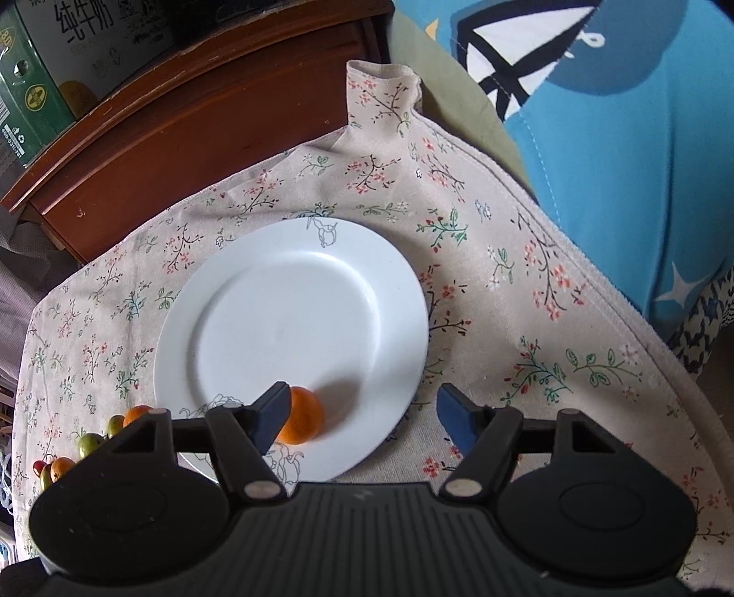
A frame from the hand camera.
Along the camera's viewing axis, the spot at pixel (171, 352) is 0.236 m out.
The small orange mandarin seen at (303, 416) is farther from the camera than the spot at pixel (584, 434) by 0.103 m.
From where the picture was taken, the spot at pixel (437, 276) is about 0.232 m away.
In the real scene, the spot at pixel (413, 45) and the small orange mandarin seen at (303, 416) are separated by 0.268 m, point to point.
Of the spot at pixel (278, 268) and the spot at pixel (460, 326), the shallower in depth is the spot at pixel (460, 326).
In the real scene, the spot at pixel (162, 426) and the spot at pixel (584, 434) are separated by 0.111 m, point to point.
Between the spot at pixel (413, 45) and the spot at pixel (162, 426), the one closer to the camera is the spot at pixel (162, 426).
